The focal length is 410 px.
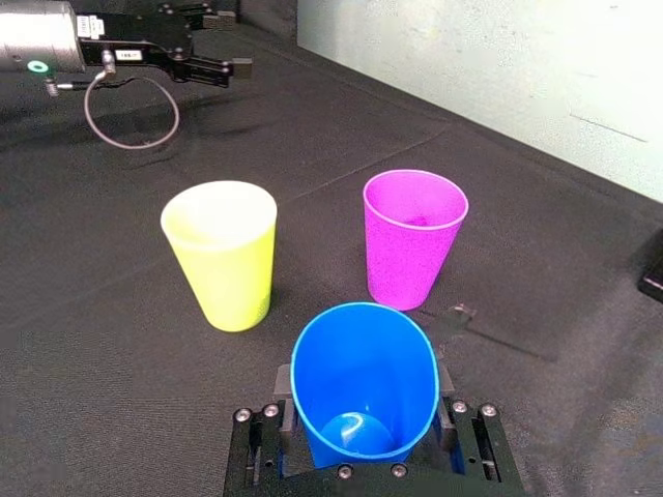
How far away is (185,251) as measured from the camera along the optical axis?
20.9 cm

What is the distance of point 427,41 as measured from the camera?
0.84m

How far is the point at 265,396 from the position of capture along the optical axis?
237 mm

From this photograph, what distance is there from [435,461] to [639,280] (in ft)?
0.79

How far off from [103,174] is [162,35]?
0.473 ft

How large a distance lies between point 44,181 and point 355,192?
29.9 centimetres

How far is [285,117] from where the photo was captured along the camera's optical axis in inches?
20.25

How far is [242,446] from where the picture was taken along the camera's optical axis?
0.14 m

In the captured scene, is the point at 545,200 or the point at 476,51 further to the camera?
the point at 476,51

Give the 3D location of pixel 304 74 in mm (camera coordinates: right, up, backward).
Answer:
(-49, 281, -631)

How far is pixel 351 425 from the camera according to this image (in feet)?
0.68

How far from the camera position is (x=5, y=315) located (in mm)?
270

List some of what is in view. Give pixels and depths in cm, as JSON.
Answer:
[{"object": "yellow-green cup", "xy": [220, 254], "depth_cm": 20.8}, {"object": "purple cup", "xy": [413, 238], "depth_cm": 23.4}, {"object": "blue cup", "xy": [363, 384], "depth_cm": 19.6}]

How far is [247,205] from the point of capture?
0.25 m

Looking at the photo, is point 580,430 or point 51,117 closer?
point 580,430

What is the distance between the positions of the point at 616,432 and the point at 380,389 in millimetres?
148

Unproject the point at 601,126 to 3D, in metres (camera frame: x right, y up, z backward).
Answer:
(0.425, 0.206, -0.647)

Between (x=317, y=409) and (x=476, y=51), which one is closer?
(x=317, y=409)
